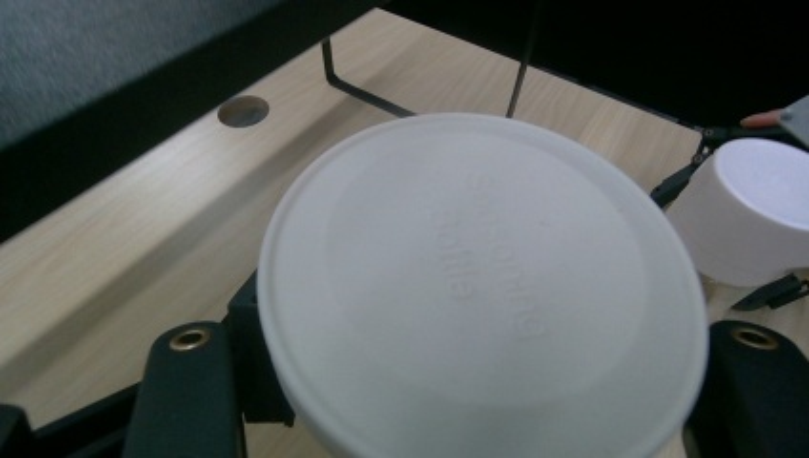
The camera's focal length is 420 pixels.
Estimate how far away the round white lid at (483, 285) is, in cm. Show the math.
Real span: about 7.7 cm
Endpoints: (258, 285), (699, 285)
Span in pixels = 699 - 258 = 441 px
Distance = focal length * real span / span in pixels = 420 * 7.7 / 441 = 7.3 cm
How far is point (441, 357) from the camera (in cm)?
6.5
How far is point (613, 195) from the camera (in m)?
0.08
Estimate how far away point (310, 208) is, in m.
0.08
